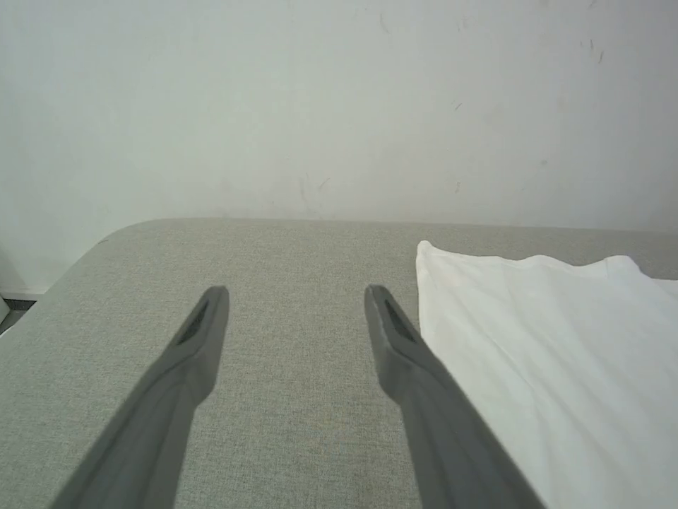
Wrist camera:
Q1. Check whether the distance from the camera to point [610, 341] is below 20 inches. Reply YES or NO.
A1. YES

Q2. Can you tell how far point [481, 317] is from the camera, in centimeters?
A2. Approx. 31.3 centimeters

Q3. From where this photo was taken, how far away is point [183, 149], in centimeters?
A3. Approx. 57.6 centimeters

